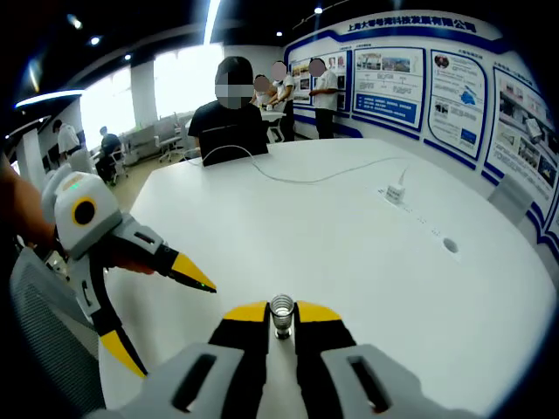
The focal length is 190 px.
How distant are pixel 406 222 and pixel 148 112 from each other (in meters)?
4.993

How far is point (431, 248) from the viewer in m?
0.243

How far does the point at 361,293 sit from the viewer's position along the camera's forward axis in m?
0.195

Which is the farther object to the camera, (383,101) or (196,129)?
(383,101)

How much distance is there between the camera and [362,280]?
8.27 inches

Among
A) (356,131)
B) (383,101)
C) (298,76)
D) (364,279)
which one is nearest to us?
(364,279)

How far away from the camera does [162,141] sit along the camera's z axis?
3.090 metres

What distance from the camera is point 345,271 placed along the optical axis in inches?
8.80

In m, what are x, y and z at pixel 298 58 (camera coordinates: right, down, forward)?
(0.357, -3.542, 3.009)

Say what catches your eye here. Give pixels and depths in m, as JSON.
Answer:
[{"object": "person", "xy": [228, 121], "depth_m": 0.778}]

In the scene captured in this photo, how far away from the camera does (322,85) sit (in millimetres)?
2014

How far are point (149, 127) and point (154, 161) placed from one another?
0.820 m

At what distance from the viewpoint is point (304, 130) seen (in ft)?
12.866

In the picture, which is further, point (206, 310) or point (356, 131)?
point (356, 131)

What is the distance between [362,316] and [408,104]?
2.353 meters

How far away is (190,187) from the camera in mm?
427

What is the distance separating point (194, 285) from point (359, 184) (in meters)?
0.413

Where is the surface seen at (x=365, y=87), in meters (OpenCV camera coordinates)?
(1.167, -1.806, 1.928)
